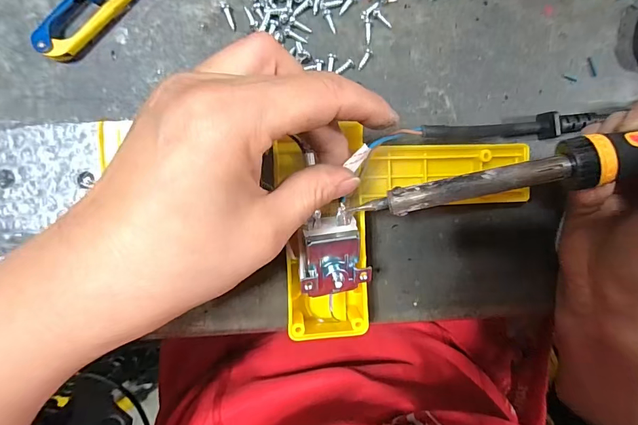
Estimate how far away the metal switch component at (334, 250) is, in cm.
18.7
